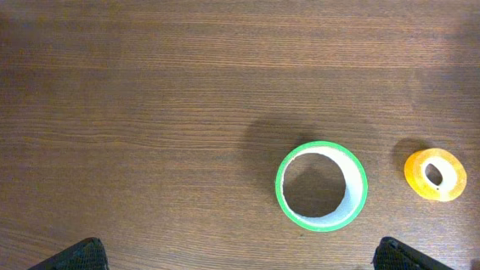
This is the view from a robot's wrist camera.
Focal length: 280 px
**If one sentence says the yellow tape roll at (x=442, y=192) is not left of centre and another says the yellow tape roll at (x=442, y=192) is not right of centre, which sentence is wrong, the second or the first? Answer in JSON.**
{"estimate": "the second"}

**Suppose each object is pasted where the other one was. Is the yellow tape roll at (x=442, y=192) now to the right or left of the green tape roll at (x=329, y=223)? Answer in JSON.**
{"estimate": "left"}

